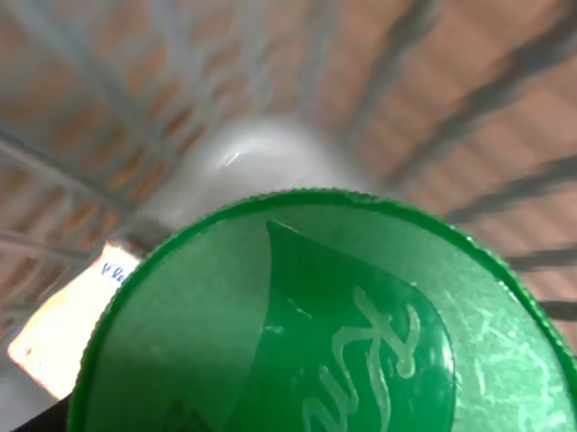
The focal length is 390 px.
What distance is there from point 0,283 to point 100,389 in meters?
0.156

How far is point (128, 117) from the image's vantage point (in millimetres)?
163

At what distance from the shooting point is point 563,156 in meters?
0.123

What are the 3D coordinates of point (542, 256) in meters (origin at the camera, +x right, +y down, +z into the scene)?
(0.110, 0.018, 0.166)

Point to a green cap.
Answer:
[328, 324]

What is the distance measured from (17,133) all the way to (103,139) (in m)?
0.037

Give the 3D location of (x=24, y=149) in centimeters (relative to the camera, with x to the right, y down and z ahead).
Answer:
(-9.1, -2.3, 13.5)

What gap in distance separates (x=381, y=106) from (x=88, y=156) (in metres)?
0.126

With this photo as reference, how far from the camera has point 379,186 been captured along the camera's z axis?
8.91 inches

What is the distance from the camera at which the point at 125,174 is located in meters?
0.191

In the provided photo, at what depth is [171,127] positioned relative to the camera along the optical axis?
0.630 feet

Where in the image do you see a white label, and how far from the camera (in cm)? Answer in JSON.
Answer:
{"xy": [66, 324], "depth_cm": 20.5}

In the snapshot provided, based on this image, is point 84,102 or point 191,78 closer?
point 84,102

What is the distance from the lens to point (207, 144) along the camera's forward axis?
0.745 ft

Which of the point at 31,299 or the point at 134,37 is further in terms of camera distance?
the point at 31,299

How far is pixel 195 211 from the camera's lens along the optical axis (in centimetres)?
23.4

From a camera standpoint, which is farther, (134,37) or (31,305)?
(31,305)

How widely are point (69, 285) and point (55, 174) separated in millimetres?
81

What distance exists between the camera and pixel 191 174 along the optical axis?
0.761 feet
